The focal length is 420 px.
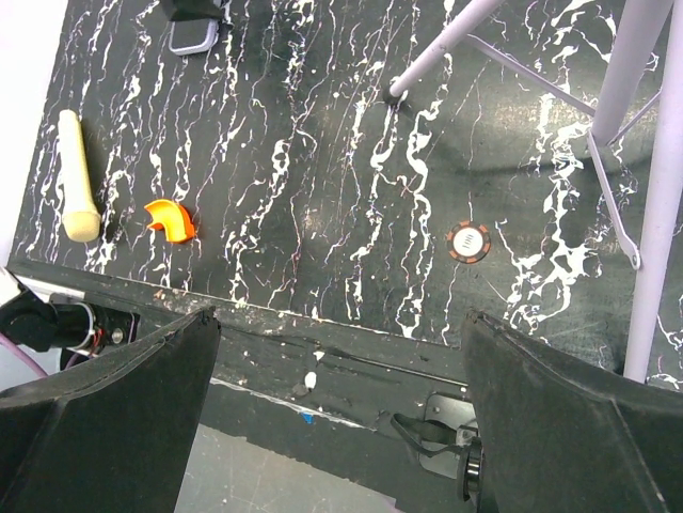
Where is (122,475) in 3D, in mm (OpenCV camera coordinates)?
(-45, 44, 85)

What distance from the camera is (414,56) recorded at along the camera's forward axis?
0.448 metres

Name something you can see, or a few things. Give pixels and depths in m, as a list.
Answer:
- cream stick (74, 176): 0.626 m

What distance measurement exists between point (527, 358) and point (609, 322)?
0.993 feet

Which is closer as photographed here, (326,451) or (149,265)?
(326,451)

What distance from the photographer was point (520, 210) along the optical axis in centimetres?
38.2

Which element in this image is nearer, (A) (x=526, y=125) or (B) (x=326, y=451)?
(A) (x=526, y=125)

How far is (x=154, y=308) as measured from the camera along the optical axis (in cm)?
56.7

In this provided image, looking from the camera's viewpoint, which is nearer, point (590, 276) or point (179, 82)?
point (590, 276)

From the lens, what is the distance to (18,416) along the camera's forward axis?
0.190 ft

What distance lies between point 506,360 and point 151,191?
0.591 metres

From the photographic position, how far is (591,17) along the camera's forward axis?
0.378m

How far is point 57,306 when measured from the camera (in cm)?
56.5

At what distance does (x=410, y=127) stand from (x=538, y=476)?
0.396m

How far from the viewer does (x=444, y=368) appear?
39.3cm

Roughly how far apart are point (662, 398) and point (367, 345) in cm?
36.6

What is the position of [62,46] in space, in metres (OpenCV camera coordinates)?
(-0.505, -0.386, 0.747)

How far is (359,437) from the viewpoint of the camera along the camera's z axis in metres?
0.415
